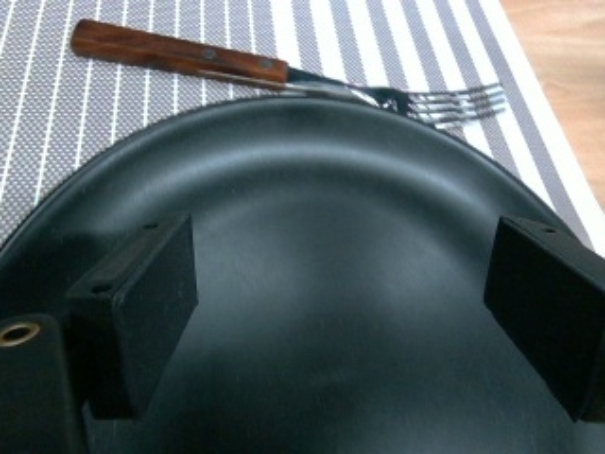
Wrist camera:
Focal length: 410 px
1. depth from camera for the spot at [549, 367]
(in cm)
about 7.9 cm
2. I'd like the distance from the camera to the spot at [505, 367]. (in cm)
about 14.9 cm
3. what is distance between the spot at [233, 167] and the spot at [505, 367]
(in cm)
about 12.6 cm
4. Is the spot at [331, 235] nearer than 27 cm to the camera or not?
yes
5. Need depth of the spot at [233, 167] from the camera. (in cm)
about 15.9 cm
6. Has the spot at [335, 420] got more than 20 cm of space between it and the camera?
no
